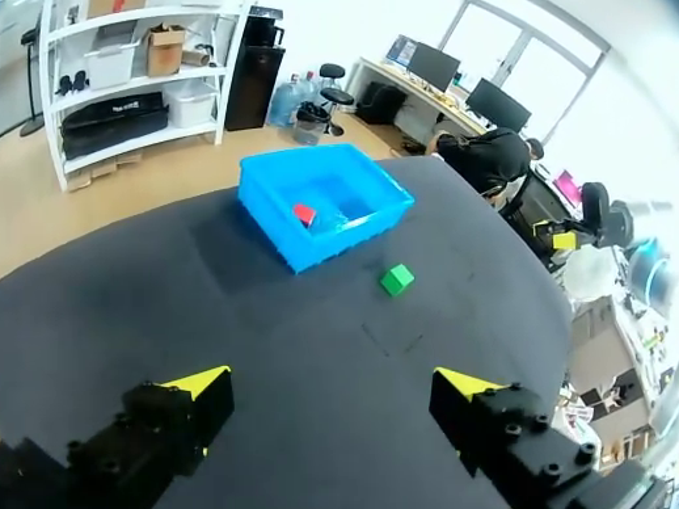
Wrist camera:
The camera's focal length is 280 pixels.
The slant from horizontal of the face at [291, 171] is 84°.
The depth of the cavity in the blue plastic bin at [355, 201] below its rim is 68 millimeters.
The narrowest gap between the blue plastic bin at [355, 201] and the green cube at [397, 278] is 54 millimeters.
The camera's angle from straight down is 46°.
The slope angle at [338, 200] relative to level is 2°.
